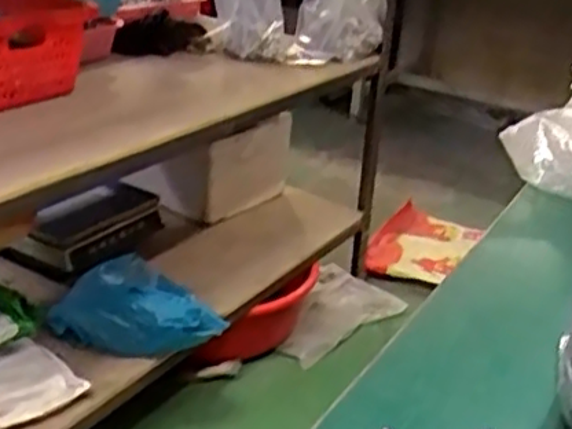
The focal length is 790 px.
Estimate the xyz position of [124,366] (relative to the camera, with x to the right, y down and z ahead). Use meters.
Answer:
(-0.253, 0.238, 1.228)

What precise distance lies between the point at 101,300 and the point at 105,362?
4.25 inches

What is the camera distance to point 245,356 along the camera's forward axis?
1615 mm

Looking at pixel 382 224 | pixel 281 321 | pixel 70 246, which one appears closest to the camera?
pixel 70 246

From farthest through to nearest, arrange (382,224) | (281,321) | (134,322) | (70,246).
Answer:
1. (382,224)
2. (281,321)
3. (70,246)
4. (134,322)

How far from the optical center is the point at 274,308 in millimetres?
1671

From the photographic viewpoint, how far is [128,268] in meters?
1.331

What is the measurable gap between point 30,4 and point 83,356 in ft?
1.991

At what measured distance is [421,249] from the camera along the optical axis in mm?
2125

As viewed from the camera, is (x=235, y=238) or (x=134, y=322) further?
(x=235, y=238)

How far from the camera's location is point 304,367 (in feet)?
5.325

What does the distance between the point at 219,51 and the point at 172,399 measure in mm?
737

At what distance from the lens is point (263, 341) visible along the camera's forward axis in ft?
5.361

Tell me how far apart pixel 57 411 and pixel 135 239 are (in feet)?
1.532

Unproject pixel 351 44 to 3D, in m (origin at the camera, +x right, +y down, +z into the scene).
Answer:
(0.138, -0.359, 1.663)

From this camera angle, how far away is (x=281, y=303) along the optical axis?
1684mm

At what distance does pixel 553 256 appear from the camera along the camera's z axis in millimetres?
605

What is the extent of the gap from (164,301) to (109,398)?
17.6 cm

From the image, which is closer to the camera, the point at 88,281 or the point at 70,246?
the point at 88,281

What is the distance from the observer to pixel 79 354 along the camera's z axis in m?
1.273

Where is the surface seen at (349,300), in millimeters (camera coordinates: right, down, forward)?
(151, 203, 1857)

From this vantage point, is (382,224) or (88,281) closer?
(88,281)

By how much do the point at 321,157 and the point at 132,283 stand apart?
1.589 m
